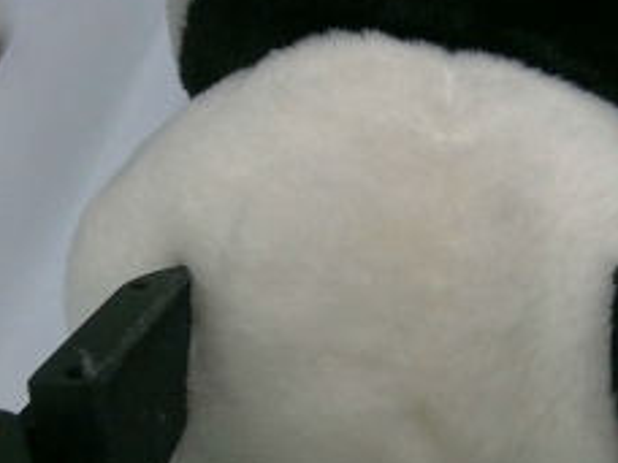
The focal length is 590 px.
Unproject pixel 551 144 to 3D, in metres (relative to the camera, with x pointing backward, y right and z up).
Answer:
(-0.094, 0.040, 0.014)

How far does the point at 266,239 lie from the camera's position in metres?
0.094

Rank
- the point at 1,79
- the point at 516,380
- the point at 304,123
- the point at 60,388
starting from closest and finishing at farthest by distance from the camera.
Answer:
the point at 60,388 → the point at 516,380 → the point at 304,123 → the point at 1,79

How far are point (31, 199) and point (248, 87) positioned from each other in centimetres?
17.7

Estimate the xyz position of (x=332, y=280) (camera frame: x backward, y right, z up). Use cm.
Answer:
(-9.1, 0.4, -0.8)

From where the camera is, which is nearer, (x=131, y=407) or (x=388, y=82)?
(x=131, y=407)

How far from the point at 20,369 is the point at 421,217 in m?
0.177

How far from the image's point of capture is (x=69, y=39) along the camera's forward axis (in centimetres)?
31.6

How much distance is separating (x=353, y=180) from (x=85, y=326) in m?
0.044

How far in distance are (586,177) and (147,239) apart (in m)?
0.074

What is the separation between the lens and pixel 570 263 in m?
0.090

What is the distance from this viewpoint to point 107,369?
0.066m

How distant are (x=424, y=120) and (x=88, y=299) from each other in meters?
0.068

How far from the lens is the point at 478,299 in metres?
0.088

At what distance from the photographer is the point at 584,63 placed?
0.128 meters

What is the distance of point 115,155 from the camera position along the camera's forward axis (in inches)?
10.34

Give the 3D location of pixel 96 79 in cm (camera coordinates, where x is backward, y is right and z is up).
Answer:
(-29.4, -10.1, 7.2)

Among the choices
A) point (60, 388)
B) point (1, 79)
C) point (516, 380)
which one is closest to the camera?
point (60, 388)

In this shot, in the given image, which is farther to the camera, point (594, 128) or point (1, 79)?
point (1, 79)

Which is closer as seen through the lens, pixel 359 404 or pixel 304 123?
pixel 359 404

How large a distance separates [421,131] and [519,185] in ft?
0.058

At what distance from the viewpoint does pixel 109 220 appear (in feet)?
0.364

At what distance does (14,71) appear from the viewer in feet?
1.014
